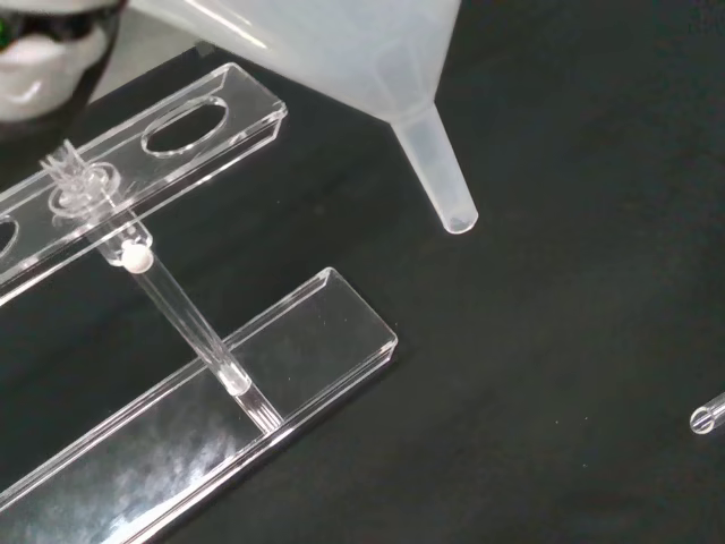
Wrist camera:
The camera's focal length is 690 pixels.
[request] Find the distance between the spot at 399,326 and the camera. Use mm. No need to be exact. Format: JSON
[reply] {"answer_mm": 452}
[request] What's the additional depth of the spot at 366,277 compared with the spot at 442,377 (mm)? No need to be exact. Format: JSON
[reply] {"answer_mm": 78}
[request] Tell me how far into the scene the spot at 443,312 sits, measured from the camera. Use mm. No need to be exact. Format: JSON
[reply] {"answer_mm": 449}
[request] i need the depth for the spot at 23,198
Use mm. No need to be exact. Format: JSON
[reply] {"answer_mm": 344}
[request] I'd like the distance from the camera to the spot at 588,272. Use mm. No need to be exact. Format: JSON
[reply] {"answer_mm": 434}
